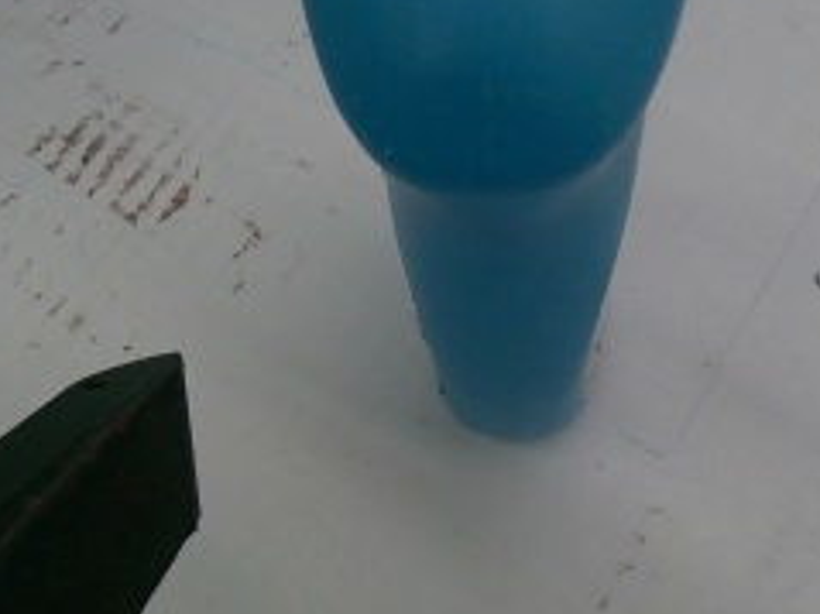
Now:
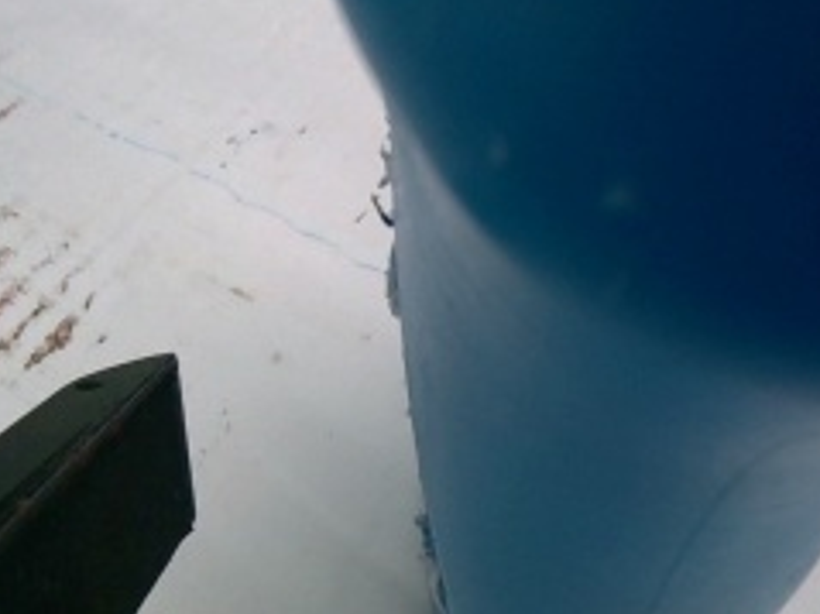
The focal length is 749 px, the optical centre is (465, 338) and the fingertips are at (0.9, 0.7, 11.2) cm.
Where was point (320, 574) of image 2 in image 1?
[366, 351]
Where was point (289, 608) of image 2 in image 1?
[347, 371]
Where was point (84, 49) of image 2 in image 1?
out of view
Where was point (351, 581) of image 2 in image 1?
[387, 353]
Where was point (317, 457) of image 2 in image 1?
[361, 278]
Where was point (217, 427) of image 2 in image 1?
[293, 258]
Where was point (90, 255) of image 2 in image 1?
[194, 138]
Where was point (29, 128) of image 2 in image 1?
[136, 38]
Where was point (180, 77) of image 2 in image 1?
out of view
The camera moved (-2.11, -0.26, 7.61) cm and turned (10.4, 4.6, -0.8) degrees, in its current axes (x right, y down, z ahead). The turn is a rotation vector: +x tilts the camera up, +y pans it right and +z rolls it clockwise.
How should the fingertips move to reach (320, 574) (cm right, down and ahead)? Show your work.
Match in image 1: (366, 351)
Lens distortion: small
With the camera's turn undone = (366, 351) rotated by (-10.4, -4.6, 0.8) degrees = (300, 488)
Disparity in y = 488 - 574 = -86 px
Pixels from centre = 488 - 338 = 150 px
Depth = (focal length * move down - pixels from centre * move ahead) / disparity = (749 * (-0.26) - 150 * 7.61) / (-86) = (-194.74 - 1141.5) / (-86) = -1336.24 / (-86) = 15.5 cm
Right of the camera = (x - centre x) * depth / focal length = (320 - 465) * 15.5 / 749 = -3.0 cm
Down from the camera = (y - centre y) * depth / focal length = (574 - 338) * 15.5 / 749 = 4.9 cm
Offset = (right, down, depth) - fingertips = (-3.0, 4.9, 15.5) - (0.9, 0.7, 11.2) = (-3.9, 4.2, 4.3) cm
Between the fingers? no
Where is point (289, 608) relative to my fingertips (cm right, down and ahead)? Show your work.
Match in image 1: (347, 371)
Lens distortion: small
With the camera's turn undone = (347, 371) rotated by (-10.4, -4.6, 0.8) degrees = (279, 509)
Disparity in y = 509 - 608 = -99 px
Pixels from centre = 509 - 338 = 171 px
Depth = (focal length * move down - pixels from centre * move ahead) / disparity = (749 * (-0.26) - 171 * 7.61) / (-99) = (-194.74 - 1301.31) / (-99) = -1496.05 / (-99) = 15.1 cm
Right of the camera = (x - centre x) * depth / focal length = (289 - 465) * 15.1 / 749 = -3.5 cm
Down from the camera = (y - centre y) * depth / focal length = (608 - 338) * 15.1 / 749 = 5.4 cm
Offset = (right, down, depth) - fingertips = (-3.5, 5.4, 15.1) - (0.9, 0.7, 11.2) = (-4.4, 4.7, 3.9) cm
Between the fingers? no
